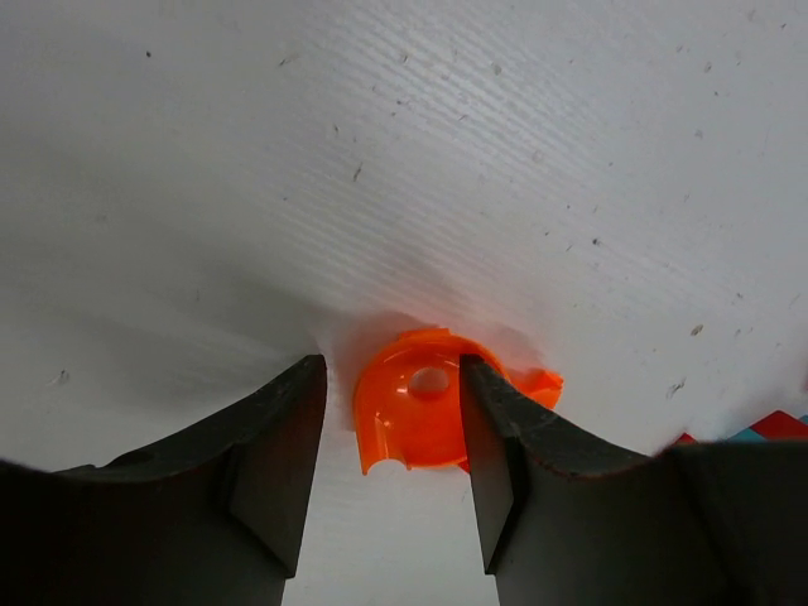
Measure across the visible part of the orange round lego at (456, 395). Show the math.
Actual size ≈ 4.7 cm
Endpoints: (455, 334), (458, 467)
Apparent size = √((458 − 455)² + (467 − 334)²) = 133 px
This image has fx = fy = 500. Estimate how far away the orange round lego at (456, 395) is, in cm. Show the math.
Depth = focal length × actual size ÷ apparent size = 500 × 4.7 ÷ 133 = 17.7 cm
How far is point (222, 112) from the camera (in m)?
0.117
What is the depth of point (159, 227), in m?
0.122
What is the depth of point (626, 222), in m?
0.166
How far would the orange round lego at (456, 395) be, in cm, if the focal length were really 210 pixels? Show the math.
Depth = focal length × actual size ÷ apparent size = 210 × 4.7 ÷ 133 = 7.4 cm
